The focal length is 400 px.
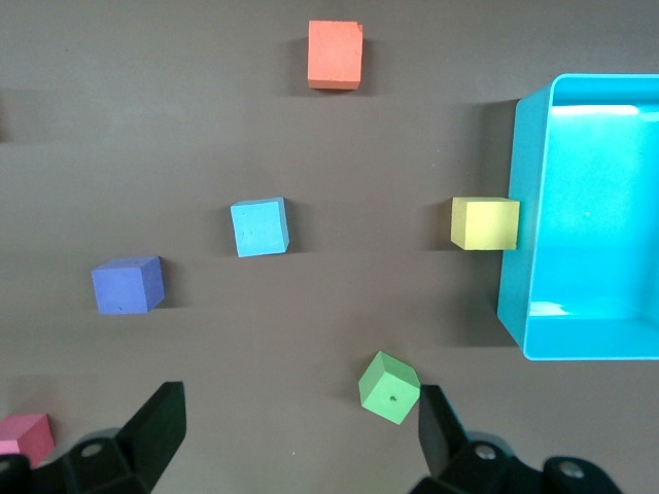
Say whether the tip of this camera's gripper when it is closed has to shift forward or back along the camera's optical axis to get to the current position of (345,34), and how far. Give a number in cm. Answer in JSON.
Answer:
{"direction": "forward", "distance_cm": 26.7}

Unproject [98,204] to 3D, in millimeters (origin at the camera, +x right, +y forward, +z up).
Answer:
(-311, 526, 59)

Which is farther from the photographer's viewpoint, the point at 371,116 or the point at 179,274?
the point at 179,274

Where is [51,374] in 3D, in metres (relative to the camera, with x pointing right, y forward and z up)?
(-0.411, 0.579, -0.184)

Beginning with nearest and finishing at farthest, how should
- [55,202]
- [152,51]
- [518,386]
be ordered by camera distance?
[152,51] → [55,202] → [518,386]

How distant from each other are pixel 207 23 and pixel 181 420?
0.483 meters

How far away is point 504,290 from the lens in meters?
0.536

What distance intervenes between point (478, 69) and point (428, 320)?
1.106 feet

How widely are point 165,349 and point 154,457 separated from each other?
19.32 inches

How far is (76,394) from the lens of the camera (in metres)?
0.586

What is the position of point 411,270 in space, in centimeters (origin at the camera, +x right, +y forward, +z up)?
(10.9, 55.0, -3.0)

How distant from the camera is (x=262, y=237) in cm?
48.0

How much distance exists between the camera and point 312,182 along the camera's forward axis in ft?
1.716

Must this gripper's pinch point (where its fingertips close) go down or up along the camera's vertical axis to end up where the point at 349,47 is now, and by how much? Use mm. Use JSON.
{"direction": "up", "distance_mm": 280}

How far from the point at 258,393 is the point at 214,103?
16.12 inches

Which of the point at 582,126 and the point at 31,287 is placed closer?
the point at 582,126

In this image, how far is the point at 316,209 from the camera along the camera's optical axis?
0.531m

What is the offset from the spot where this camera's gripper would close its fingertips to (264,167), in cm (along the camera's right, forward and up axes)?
(-7.7, 35.4, 16.6)

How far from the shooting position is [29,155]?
1.681ft

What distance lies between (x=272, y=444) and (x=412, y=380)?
24.4 centimetres

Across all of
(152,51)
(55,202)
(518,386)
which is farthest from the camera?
(518,386)

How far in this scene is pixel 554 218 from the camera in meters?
0.534

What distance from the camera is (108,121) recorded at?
504mm

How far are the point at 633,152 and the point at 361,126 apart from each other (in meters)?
0.357

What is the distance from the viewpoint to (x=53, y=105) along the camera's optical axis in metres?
0.499

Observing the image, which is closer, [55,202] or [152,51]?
[152,51]

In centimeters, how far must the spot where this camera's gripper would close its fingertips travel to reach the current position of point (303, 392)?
45.3
